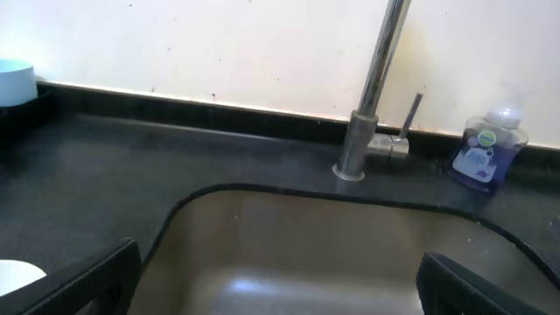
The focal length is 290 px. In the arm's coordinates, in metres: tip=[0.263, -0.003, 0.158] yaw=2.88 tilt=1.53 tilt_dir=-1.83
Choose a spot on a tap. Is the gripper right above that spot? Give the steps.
Tap: pixel (364, 143)
Where the gripper would land: below the image
Gap right in the image: about 0.114 m
Gap up in the image: about 0.271 m
Image right, in the arm's axes = (cos(yaw), sin(yaw)) = (cos(2.88), sin(2.88)) = (-0.966, 0.259)
Image up, in the arm's axes = (-sin(yaw), cos(yaw)) = (-0.259, -0.966)
Move = gap right * image right + gap up * image up = 0.114 * (-0.966, 0.259) + 0.271 * (-0.259, -0.966) = (-0.180, -0.232) m
New position = tip + move = (0.263, -0.003) + (-0.180, -0.232) = (0.083, -0.235) m
Length of the move = sqrt((-0.180)^2 + (-0.232)^2) = 0.294 m
Lined up (within 0.02 m)? 0.294 >= 0.02, so no
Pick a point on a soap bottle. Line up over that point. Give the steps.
Soap bottle: pixel (493, 141)
Where the gripper would land: below the image
Gap right in the image: about 0.301 m
Gap up in the image: about 0.297 m
Image right, in the arm's axes = (cos(yaw), sin(yaw)) = (cos(2.88), sin(2.88)) = (-0.966, 0.259)
Image up, in the arm's axes = (-sin(yaw), cos(yaw)) = (-0.259, -0.966)
Move = gap right * image right + gap up * image up = 0.301 * (-0.966, 0.259) + 0.297 * (-0.259, -0.966) = (-0.368, -0.209) m
New position = tip + move = (0.263, -0.003) + (-0.368, -0.209) = (-0.105, -0.212) m
Length of the move = sqrt((-0.368)^2 + (-0.209)^2) = 0.423 m
Lined up to begin with (within 0.02 m)? 0.423 >= 0.02, so no
